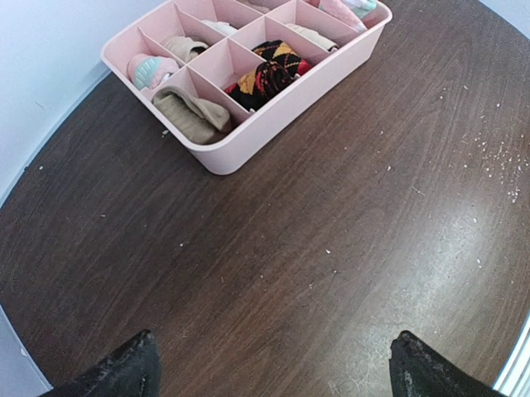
**Question:** How far across, left or right, is the pink divided tray at 228,59 from the jaws in centimetres?
**Answer:** 5.6 cm left.

**Question:** How far do the fingertips need to slide left or right to match up with the pink sock at 339,12 in centimetres?
**Answer:** 8.5 cm right.

**Question:** In gripper-forward terms, how far away is the pink divided tray at 228,59 from the tips in centimetres?
**Answer:** 28.6 cm.

**Question:** How far is the pink sock at 339,12 in front of your fingers, counting only the direction they point in centimetres?
**Answer:** 31.8 cm.

**Question:** How far vertically does the pink sock at 339,12 sit from the gripper's forward line, in the gripper's own frame in centimetres?
**Answer:** 19.7 cm up.

